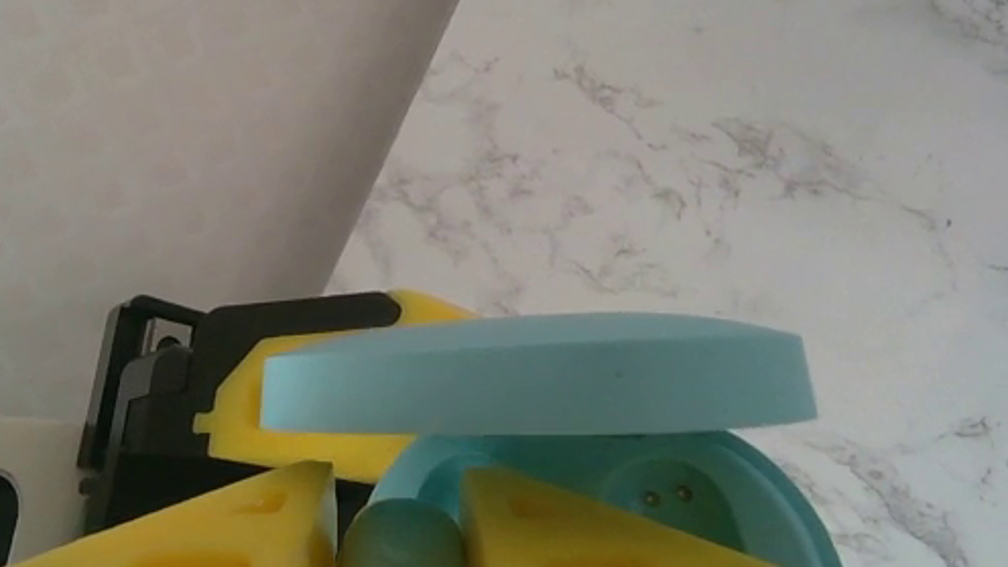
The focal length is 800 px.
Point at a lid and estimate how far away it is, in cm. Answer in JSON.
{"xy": [537, 381], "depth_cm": 6.8}
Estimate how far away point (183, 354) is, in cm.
14.0
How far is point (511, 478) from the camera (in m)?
0.09
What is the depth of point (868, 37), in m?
0.42
